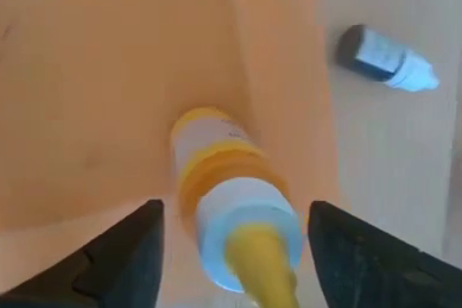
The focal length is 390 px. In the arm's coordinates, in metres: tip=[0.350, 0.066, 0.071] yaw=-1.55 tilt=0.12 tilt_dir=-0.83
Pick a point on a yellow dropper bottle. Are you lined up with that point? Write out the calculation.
Yellow dropper bottle: pixel (232, 206)
Spot straight below the gripper: (235, 228)
Error right in the picture ≈ -0.004 m
Error up in the picture ≈ 0.012 m
Picture right, in the arm's axes = (cos(yaw), sin(yaw)) = (cos(-1.55), sin(-1.55)) = (0.021, -1.000)
Picture up, in the arm's axes = (-sin(yaw), cos(yaw)) = (1.000, 0.021)
Move = error right · picture right + error up · picture up = -0.004 · (0.021, -1.000) + 0.012 · (1.000, 0.021) = (0.012, 0.004) m
Target = tip + move = (0.350, 0.066) + (0.012, 0.004) = (0.362, 0.070) m
Distance to move = √(0.012² + 0.004²) = 0.013 m
Lined up (within 0.02 m)? 0.013 < 0.02, so yes
